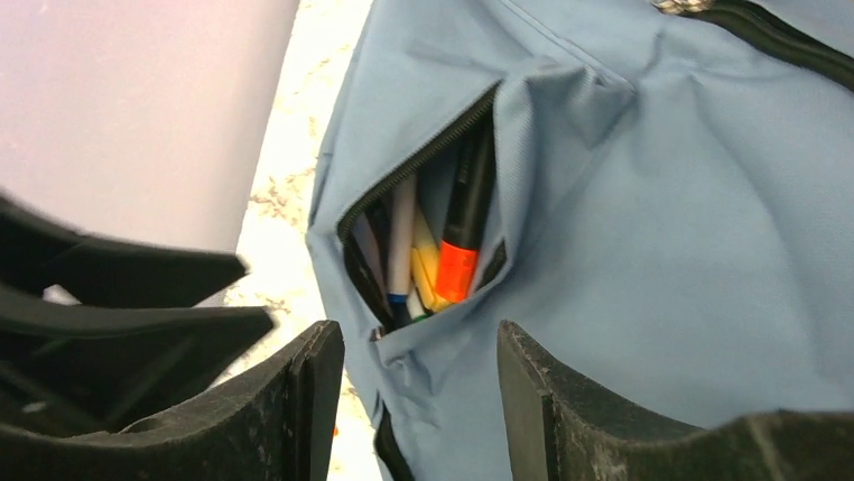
Query: Which way, left or right in the image, would the dark zipper at [777, 46] be shoved if the white pen at [395, 287] were pushed straight into it?
Result: right
Query: In 'from the camera, the white pen at [395, 287] is on the ___ of the dark zipper at [777, 46]', which option is incorrect, left or right?
Result: right
Query: Rotating the image by a half turn, which half holds the bag at [695, 250], right or left?
Result: left
